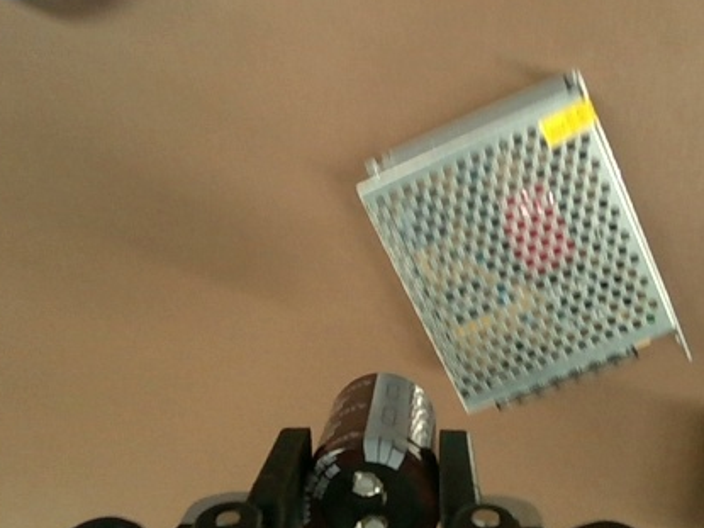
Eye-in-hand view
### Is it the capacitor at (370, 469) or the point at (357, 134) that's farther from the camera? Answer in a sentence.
I'd go with the point at (357, 134).

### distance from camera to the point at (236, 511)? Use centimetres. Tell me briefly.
12.3 centimeters or so.

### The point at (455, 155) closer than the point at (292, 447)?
no

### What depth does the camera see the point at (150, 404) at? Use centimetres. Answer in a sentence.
The point at (150, 404) sits about 35.4 centimeters away.

